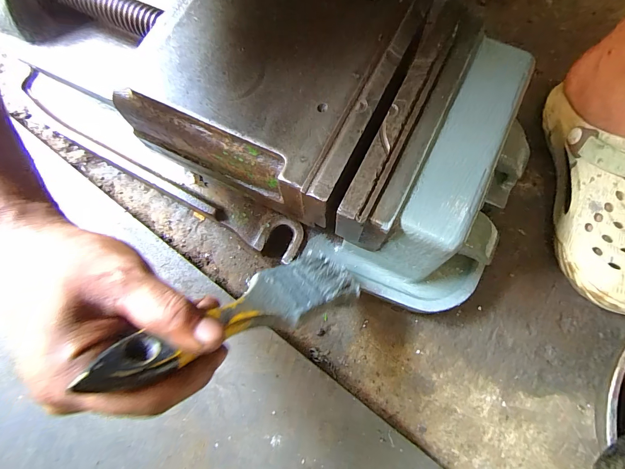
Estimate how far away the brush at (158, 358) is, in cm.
19.6
